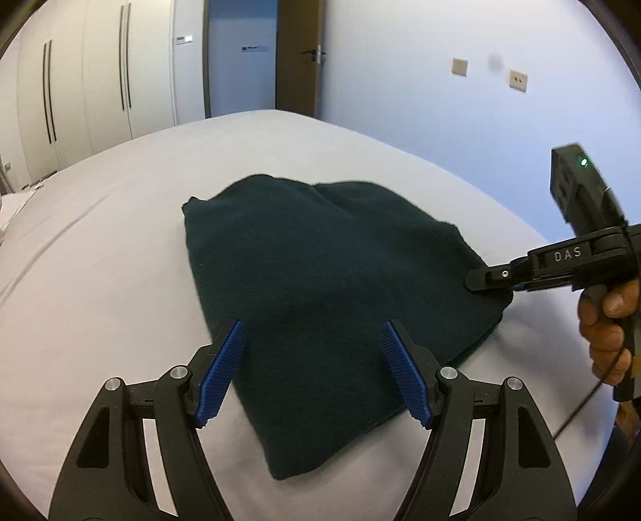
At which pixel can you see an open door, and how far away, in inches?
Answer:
<298, 73>, 90.4 in
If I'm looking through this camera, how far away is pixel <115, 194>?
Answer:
Pixel <115, 194> sits about 15.4 in away.
